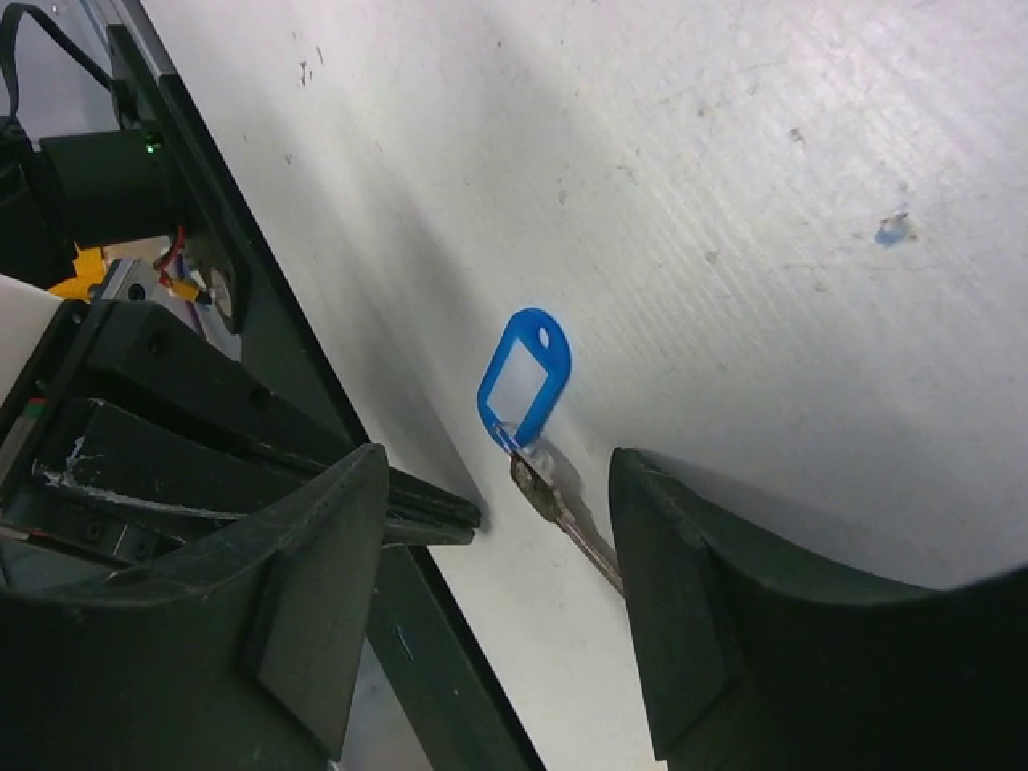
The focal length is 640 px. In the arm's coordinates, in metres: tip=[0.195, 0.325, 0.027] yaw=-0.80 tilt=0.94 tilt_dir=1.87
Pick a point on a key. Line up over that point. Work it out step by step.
Key: pixel (558, 505)
Where the gripper would land: (575, 427)
Offset right in the picture: about -0.002 m
Offset up in the picture: about -0.025 m
Picture right, in the arm's axes = (cos(yaw), sin(yaw)) = (cos(-0.80), sin(-0.80)) = (0.697, -0.717)
Picture up, in the arm's axes = (-sin(yaw), cos(yaw)) = (0.717, 0.697)
Move = offset right * picture right + offset up * picture up = -0.002 * (0.697, -0.717) + (-0.025) * (0.717, 0.697) = (-0.019, -0.016) m
Goal = tip + move = (0.195, 0.325) + (-0.019, -0.016) = (0.176, 0.309) m
Length of the move = sqrt((-0.019)^2 + (-0.016)^2) = 0.025 m
Lined up before the move (within 0.02 m)? 0.025 >= 0.02, so no
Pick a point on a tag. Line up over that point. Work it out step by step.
Tag: pixel (529, 378)
Where the gripper would land: (575, 427)
Offset right in the picture: about -0.018 m
Offset up in the picture: about 0.008 m
Picture right, in the arm's axes = (cos(yaw), sin(yaw)) = (cos(-0.80), sin(-0.80)) = (0.697, -0.717)
Picture up, in the arm's axes = (-sin(yaw), cos(yaw)) = (0.717, 0.697)
Move = offset right * picture right + offset up * picture up = -0.018 * (0.697, -0.717) + 0.008 * (0.717, 0.697) = (-0.007, 0.018) m
Goal = tip + move = (0.195, 0.325) + (-0.007, 0.018) = (0.188, 0.343) m
Length of the move = sqrt((-0.007)^2 + 0.018^2) = 0.019 m
Lined up before the move (within 0.02 m)? 0.019 < 0.02, so yes
